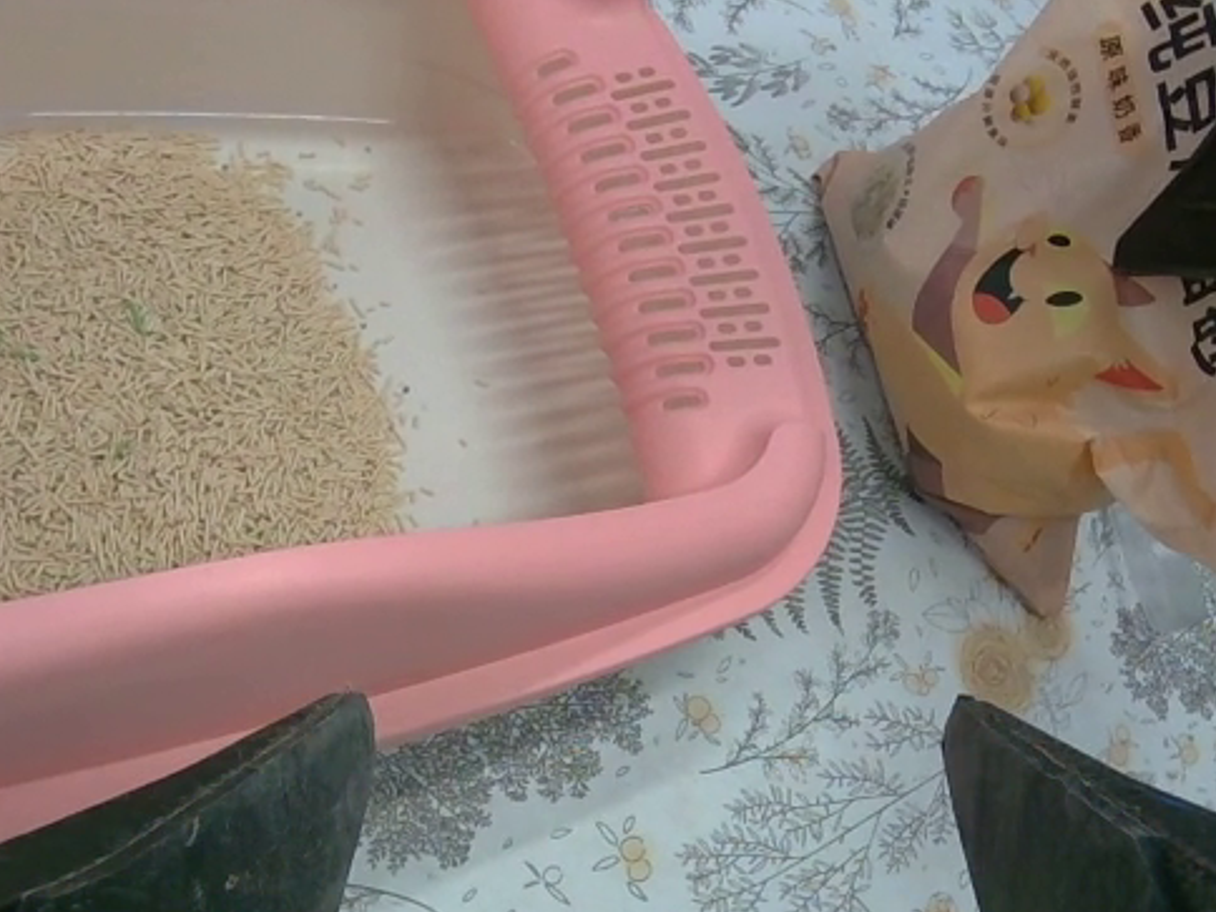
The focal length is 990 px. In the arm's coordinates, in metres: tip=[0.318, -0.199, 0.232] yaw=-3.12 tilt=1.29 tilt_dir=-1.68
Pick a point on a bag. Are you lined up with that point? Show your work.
Bag: at (1058, 385)
Where the gripper would land if it went straight down: (406, 868)
Error right in the picture ≈ 0.214 m
Error up in the picture ≈ 0.183 m
Picture right, in the arm's axes = (cos(yaw), sin(yaw)) = (cos(-3.12), sin(-3.12)) = (-1.000, -0.022)
Picture up, in the arm's axes = (-sin(yaw), cos(yaw)) = (0.022, -1.000)
Move = error right × picture right + error up × picture up = 0.214 × (-1.000, -0.022) + 0.183 × (0.022, -1.000) = (-0.210, -0.188) m
Goal = tip + move = (0.318, -0.199) + (-0.210, -0.188) = (0.108, -0.387) m
Length of the move = √((-0.210)² + (-0.188)²) = 0.282 m
Lined up (within 0.02 m)? 0.282 ≥ 0.02, so no
